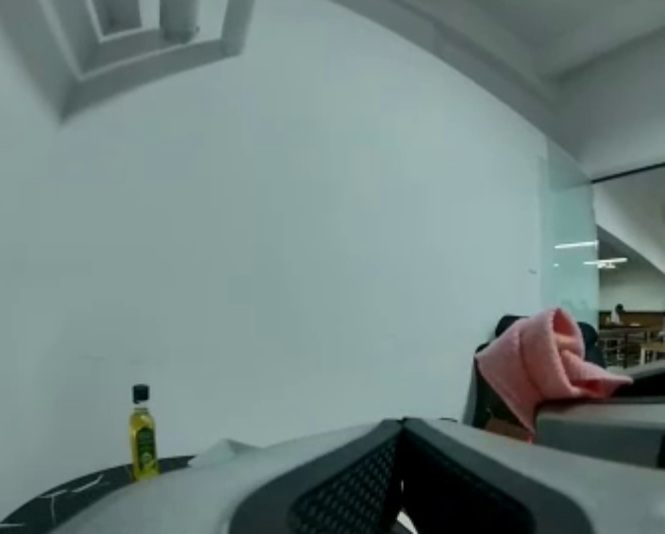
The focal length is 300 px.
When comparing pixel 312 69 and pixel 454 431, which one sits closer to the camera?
pixel 454 431

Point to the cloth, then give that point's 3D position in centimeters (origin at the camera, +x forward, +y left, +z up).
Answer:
[542, 361], at (11.2, -9.4, -4.4)

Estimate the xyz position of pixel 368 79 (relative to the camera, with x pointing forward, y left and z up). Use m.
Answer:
(1.259, -0.132, 0.864)

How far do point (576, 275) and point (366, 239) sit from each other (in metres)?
1.773

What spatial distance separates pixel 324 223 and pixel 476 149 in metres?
1.021

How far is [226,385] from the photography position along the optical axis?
3.150 ft

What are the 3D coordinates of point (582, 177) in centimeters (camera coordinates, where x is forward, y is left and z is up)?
(195.4, -208.3, 80.6)

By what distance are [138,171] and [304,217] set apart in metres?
0.574

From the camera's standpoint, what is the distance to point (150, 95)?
3.079 ft

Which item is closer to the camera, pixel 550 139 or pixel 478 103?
pixel 478 103

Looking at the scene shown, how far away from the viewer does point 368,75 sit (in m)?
1.262

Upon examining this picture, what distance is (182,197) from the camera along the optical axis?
963 millimetres

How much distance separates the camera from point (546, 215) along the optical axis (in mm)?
1712

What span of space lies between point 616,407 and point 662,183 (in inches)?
195.31

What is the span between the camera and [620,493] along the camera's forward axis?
38mm

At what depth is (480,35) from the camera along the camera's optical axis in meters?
1.825

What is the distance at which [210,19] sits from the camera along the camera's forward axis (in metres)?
1.020

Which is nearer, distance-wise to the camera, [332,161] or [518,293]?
[332,161]
